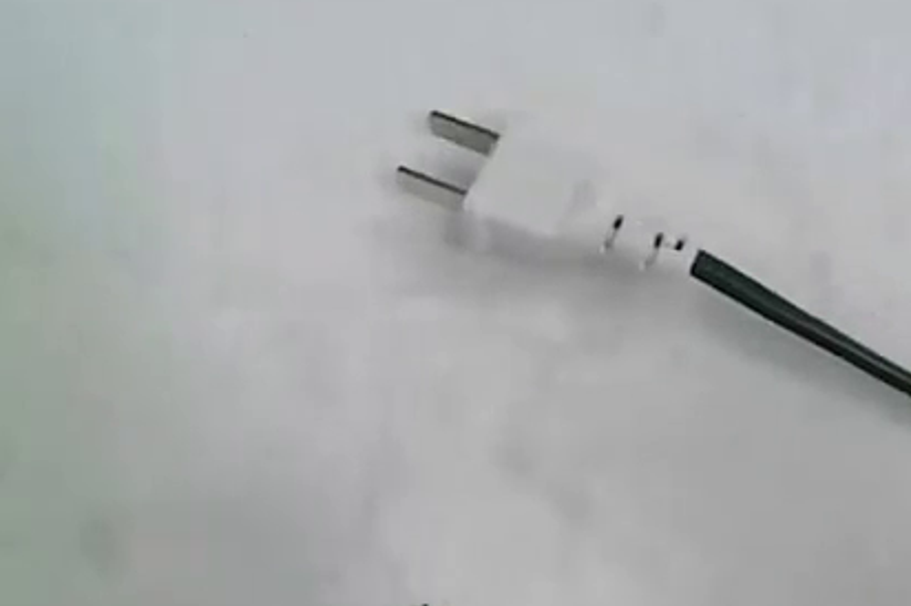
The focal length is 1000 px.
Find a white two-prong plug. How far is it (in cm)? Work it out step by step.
Location: (538, 202)
Edges: (534, 258), (562, 142)
Size in pixels = sqrt((562 - 534)**2 + (258 - 142)**2) = 119 px
Real size ~ 2.0 cm
Depth = focal length * real size / size in pixels = 1000 * 2.0 / 119 = 16.8 cm
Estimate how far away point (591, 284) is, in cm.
16.0
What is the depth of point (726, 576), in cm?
15.6
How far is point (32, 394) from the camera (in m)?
0.169
